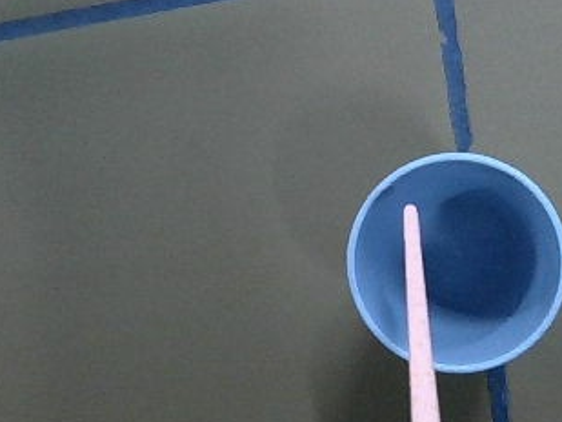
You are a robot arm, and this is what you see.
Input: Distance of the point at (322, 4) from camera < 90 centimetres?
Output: yep
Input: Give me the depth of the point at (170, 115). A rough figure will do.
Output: 45 centimetres
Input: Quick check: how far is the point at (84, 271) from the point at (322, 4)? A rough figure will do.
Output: 19 centimetres
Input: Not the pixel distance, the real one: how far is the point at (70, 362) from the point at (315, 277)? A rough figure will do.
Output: 14 centimetres
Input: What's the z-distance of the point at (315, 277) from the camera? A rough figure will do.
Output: 43 centimetres
